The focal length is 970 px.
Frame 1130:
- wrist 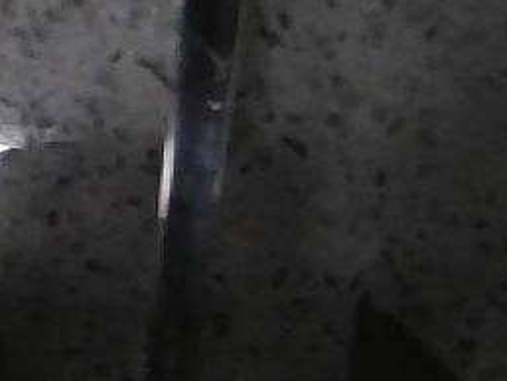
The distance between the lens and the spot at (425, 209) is 12.3 centimeters.
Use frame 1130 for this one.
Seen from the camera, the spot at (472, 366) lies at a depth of 12.8 centimeters.
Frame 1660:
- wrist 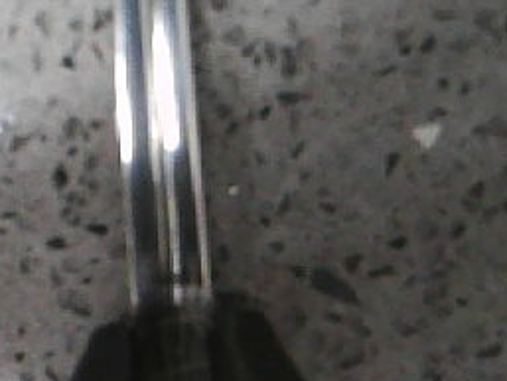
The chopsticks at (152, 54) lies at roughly 11.2 centimeters from the camera.
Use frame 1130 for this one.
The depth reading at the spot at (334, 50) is 11.8 centimeters.
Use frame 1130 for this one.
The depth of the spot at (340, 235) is 12.3 centimeters.
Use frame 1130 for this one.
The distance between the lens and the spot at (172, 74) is 11.7 centimeters.
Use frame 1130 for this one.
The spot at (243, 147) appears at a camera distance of 12.0 centimeters.
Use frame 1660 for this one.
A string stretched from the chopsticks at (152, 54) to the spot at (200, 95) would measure 0.8 centimeters.
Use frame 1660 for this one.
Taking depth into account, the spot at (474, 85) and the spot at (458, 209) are 1.5 centimeters apart.
